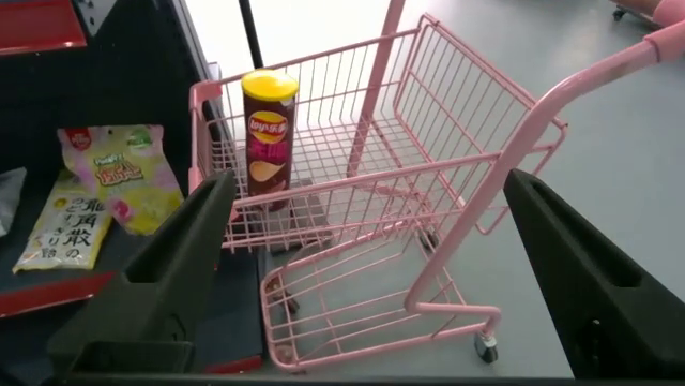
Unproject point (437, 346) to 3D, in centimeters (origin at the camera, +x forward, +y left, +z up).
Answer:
(101.2, -28.3, -43.7)

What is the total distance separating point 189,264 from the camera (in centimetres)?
8.6

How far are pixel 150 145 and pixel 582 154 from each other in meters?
1.77

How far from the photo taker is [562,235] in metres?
0.09

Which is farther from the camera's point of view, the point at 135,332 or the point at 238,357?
the point at 238,357

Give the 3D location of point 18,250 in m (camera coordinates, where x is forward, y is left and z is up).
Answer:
(0.645, 0.585, -0.100)

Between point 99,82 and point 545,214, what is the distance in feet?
2.63

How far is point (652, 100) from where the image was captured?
1857 millimetres

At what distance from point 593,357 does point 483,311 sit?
807mm

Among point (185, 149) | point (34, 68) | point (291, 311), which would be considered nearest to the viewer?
point (34, 68)

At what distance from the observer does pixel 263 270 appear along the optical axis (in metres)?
1.06

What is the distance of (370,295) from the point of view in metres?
1.13

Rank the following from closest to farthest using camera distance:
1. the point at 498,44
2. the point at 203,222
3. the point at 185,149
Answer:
1. the point at 203,222
2. the point at 185,149
3. the point at 498,44

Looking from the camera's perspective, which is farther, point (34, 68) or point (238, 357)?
point (238, 357)

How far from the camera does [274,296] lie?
1.00 meters

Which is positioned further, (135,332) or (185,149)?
(185,149)

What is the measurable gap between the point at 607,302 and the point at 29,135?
945mm

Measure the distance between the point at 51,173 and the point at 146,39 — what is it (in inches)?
15.44

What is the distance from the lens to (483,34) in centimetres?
249.1

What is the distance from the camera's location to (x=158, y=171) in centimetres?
57.8

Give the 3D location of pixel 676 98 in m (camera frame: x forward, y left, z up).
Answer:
(1.867, -1.805, 0.521)

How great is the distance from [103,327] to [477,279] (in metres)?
1.25

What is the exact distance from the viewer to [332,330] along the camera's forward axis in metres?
1.03
